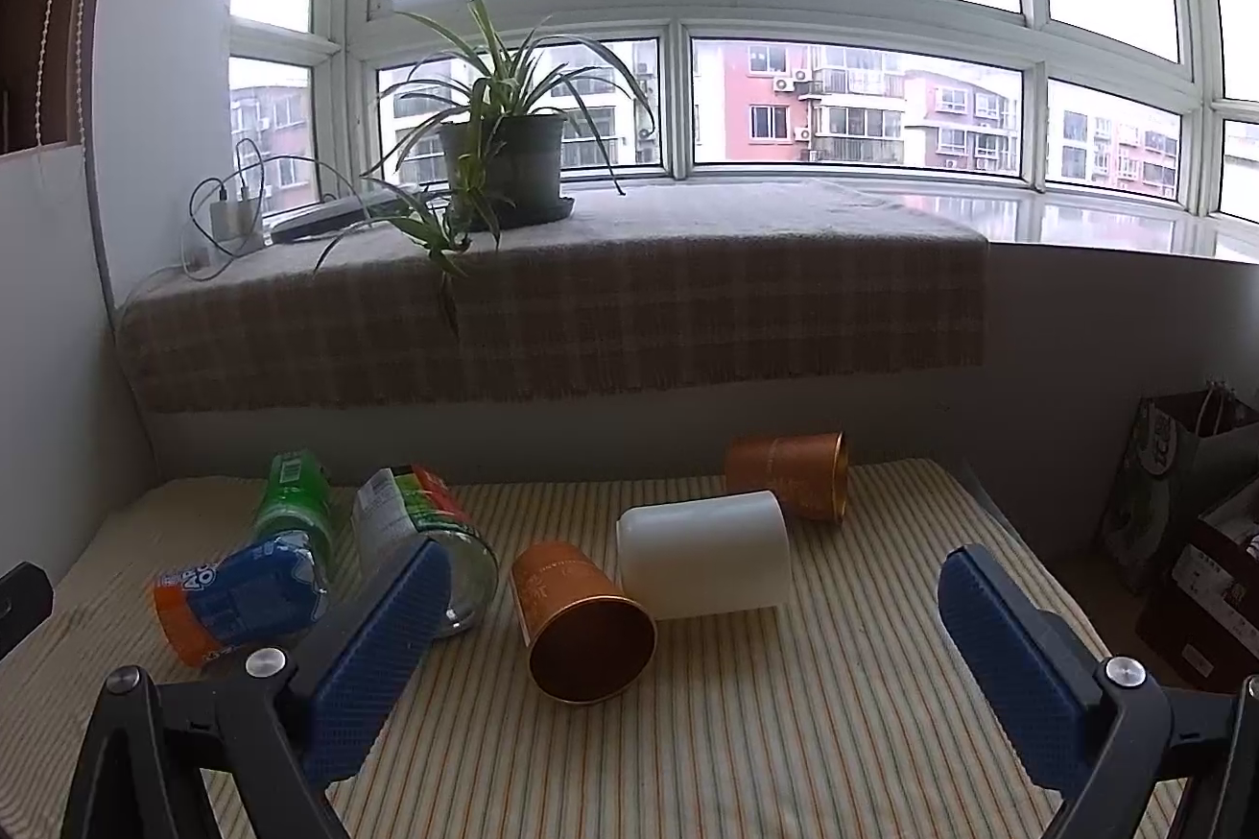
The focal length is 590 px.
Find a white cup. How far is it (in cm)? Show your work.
Pixel: (714, 556)
Opposite edges: (619, 568), (789, 545)
Apparent size = √((789 − 619)² + (568 − 545)²) = 172 px
Physical size ≈ 9.7 cm
Depth = focal length × physical size / apparent size = 590 × 9.7 / 172 = 33.3 cm
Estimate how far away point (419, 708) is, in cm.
27.0
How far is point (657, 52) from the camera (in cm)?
111.7
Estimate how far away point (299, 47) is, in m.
0.821
